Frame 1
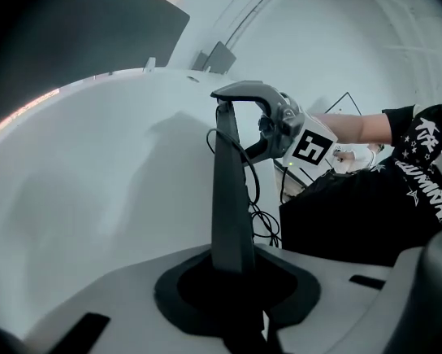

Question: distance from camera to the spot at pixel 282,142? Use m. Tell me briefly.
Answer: The spot at pixel 282,142 sits 0.189 m from the camera.

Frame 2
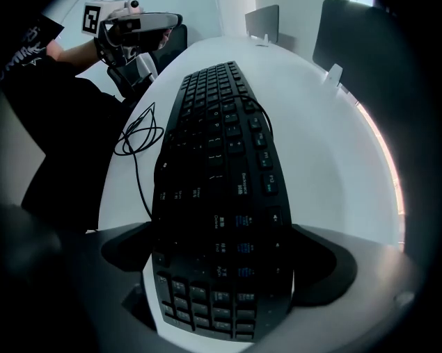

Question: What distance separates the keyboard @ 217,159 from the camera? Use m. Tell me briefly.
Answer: Measured from the camera, the keyboard @ 217,159 is 0.109 m away.

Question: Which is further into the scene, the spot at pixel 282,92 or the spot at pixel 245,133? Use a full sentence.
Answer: Of the pair the spot at pixel 282,92 and the spot at pixel 245,133, the one farther out is the spot at pixel 282,92.

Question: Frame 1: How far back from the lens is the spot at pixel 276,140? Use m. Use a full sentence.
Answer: Seen from the camera, the spot at pixel 276,140 lies at a depth of 0.201 m.

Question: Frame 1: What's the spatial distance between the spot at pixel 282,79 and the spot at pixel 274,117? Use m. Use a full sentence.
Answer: The segment joining the spot at pixel 282,79 and the spot at pixel 274,117 has a length of 1.812 m.

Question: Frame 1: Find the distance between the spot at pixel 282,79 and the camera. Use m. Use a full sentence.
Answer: The estimated depth of the spot at pixel 282,79 from the camera is 1.289 m.

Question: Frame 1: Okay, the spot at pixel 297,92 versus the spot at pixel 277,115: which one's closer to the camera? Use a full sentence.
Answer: Looking at the spot at pixel 297,92 and the spot at pixel 277,115, what sits nearer the lens is the spot at pixel 277,115.

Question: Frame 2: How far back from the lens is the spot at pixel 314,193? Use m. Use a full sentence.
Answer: Seen from the camera, the spot at pixel 314,193 lies at a depth of 0.089 m.

